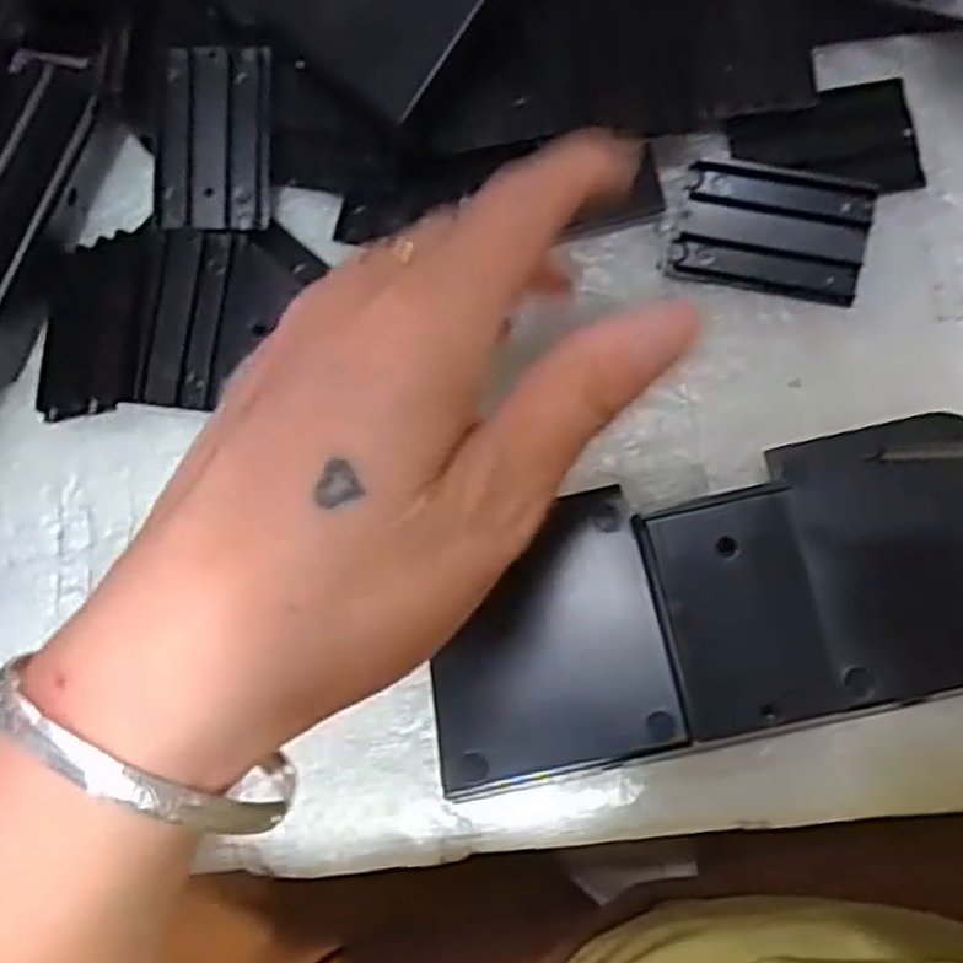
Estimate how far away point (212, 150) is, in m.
0.273
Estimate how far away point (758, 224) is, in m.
0.265
